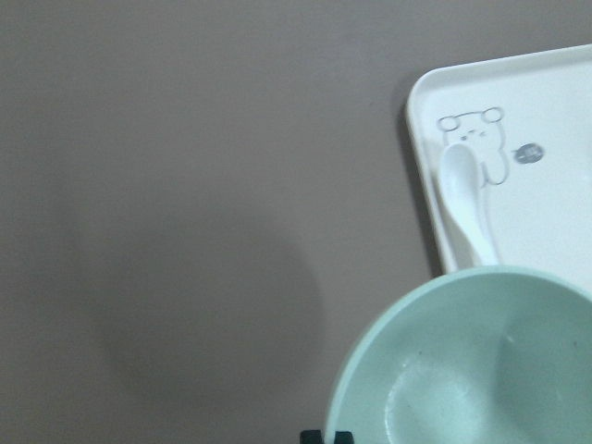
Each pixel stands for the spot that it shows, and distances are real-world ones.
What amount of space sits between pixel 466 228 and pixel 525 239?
0.200 feet

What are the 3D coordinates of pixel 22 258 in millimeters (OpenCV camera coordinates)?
(-175, 22, 274)

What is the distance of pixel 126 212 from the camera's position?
0.951ft

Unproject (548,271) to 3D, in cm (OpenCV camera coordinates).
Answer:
(20.4, 3.8, 34.7)

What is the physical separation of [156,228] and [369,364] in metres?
0.173

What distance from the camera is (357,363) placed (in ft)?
0.611

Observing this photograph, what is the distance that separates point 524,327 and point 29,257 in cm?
28.7

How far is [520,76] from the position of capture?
0.367m

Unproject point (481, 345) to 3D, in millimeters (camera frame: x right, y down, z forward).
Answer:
(85, 56, 199)

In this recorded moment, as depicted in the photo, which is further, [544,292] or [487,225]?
[487,225]

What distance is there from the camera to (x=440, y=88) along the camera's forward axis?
1.147ft

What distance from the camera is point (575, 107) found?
374 mm

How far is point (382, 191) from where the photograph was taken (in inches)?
12.91

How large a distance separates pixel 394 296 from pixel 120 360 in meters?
0.194

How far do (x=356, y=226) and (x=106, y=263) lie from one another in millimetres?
175

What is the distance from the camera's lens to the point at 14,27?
0.957 feet

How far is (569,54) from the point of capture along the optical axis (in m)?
0.373

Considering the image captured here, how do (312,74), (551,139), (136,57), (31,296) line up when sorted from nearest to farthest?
1. (31,296)
2. (136,57)
3. (312,74)
4. (551,139)

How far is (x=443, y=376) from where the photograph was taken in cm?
20.1

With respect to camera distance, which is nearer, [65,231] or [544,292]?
[544,292]

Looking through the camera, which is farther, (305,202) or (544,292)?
(305,202)

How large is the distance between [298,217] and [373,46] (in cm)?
15.3

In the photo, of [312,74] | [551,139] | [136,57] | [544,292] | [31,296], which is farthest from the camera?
[551,139]
